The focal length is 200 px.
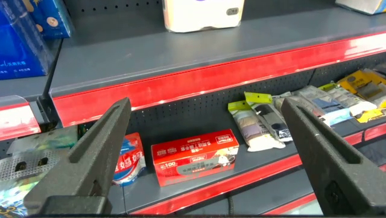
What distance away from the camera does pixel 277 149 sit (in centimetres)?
66.5

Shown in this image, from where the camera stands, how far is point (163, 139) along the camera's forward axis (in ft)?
2.329

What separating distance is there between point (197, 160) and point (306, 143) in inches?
17.59

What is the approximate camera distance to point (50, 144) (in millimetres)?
455

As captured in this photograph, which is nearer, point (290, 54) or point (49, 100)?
point (49, 100)

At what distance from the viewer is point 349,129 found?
722 mm

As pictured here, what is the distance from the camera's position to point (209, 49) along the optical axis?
32.0cm

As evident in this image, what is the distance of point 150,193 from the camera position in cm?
56.1

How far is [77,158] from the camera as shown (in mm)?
85

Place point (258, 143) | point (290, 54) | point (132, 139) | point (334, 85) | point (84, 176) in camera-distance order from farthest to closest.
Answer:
point (334, 85) → point (258, 143) → point (132, 139) → point (290, 54) → point (84, 176)

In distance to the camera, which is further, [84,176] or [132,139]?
[132,139]

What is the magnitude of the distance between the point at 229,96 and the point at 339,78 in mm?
588

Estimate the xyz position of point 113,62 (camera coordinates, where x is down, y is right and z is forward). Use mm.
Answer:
(-75, -116, 293)

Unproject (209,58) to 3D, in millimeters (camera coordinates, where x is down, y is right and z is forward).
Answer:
(-80, 26, 292)

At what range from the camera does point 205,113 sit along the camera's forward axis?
0.790 metres

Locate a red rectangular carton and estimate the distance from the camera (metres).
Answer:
(194, 156), 0.518 metres

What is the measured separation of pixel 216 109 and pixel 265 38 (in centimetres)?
46.7

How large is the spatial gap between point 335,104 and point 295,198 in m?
0.467
